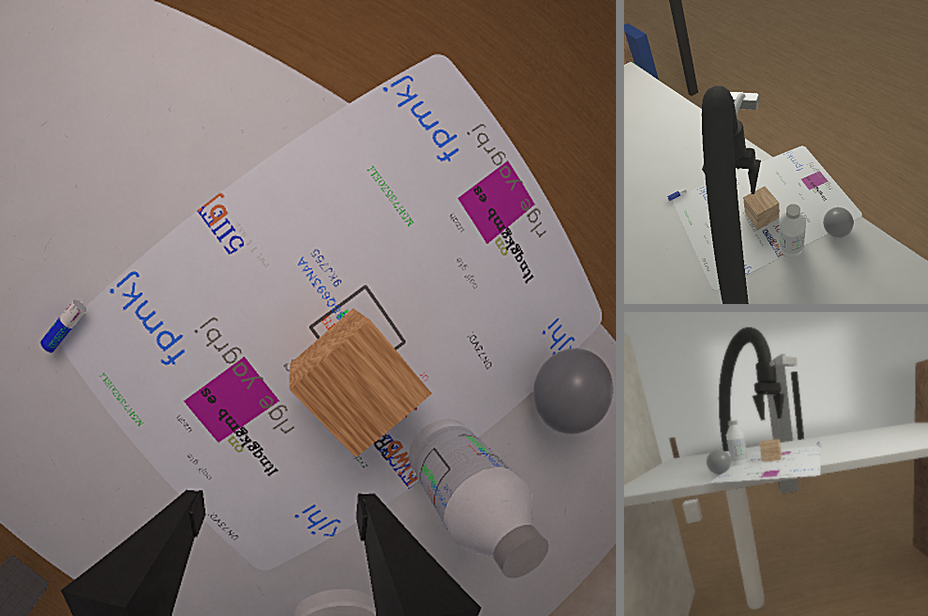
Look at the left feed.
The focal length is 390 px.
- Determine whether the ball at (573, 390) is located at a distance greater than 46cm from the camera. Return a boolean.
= False
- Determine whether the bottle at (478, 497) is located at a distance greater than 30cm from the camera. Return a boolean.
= False
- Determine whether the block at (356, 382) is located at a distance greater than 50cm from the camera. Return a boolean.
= False
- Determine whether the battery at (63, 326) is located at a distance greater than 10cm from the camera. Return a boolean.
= True
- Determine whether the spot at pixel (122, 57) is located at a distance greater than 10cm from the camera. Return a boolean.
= True
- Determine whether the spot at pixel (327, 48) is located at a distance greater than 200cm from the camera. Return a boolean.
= False
